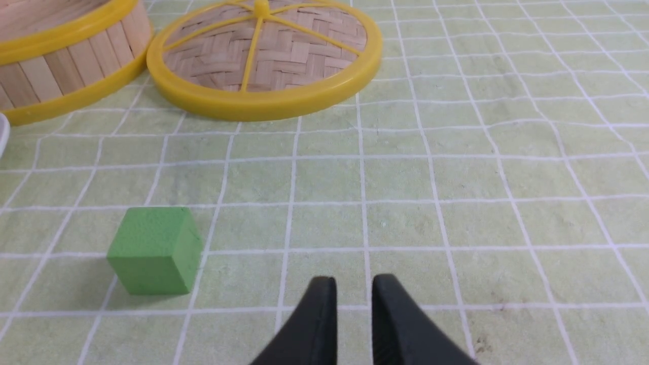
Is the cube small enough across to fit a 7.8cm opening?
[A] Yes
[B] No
A
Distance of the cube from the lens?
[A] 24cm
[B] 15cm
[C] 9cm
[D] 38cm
A
